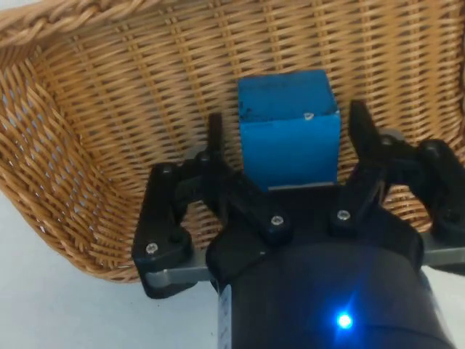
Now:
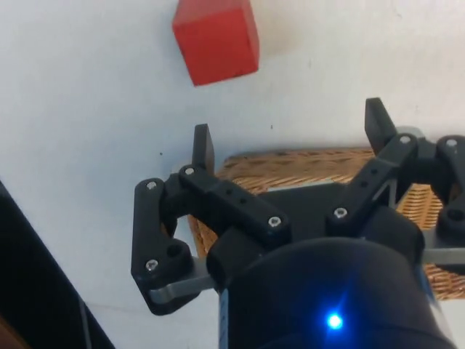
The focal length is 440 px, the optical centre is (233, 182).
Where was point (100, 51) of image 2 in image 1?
out of view
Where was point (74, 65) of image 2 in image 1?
out of view
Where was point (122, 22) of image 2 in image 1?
out of view
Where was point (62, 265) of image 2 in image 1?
out of view
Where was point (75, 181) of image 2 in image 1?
out of view
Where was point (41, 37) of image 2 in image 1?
out of view
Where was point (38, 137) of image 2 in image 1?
out of view
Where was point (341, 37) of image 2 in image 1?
out of view
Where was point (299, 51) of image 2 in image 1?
out of view
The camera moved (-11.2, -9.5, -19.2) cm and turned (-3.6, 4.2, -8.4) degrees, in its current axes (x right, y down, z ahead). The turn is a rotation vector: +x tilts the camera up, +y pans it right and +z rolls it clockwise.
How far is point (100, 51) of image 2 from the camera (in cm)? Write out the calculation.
Match in image 1: out of view, so can't triangulate
Depth by eye: about 36.6 cm
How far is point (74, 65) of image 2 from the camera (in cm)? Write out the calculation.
Match in image 1: out of view, so can't triangulate
Depth by eye: about 37.7 cm
